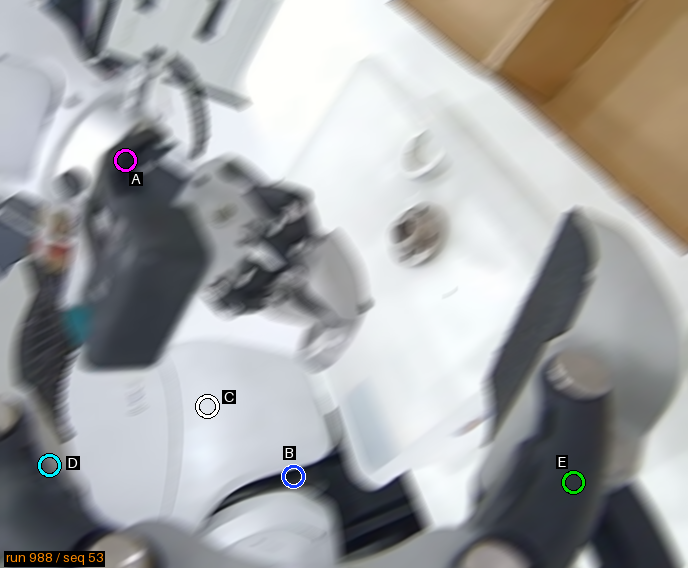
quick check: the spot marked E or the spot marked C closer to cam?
spot marked E
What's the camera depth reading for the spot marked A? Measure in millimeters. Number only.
242
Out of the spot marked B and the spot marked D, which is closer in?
spot marked D
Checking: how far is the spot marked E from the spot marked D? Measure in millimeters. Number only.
73
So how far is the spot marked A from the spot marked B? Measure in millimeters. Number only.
432
